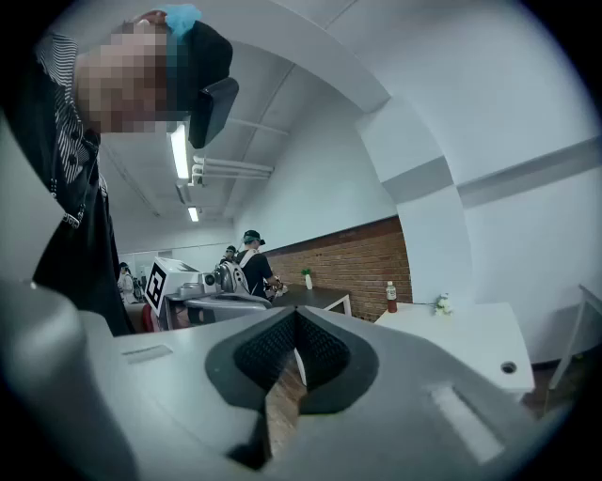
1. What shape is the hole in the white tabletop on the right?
Round
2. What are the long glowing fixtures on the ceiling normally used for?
Lighting the room
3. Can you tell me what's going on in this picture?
A gripper is seen up close in a white-walled room with tables, a brick section of wall, and several people, one of them leaning in near the camera.
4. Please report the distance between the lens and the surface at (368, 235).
1.06 metres.
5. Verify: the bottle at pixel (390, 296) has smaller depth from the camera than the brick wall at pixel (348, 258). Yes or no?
Yes.
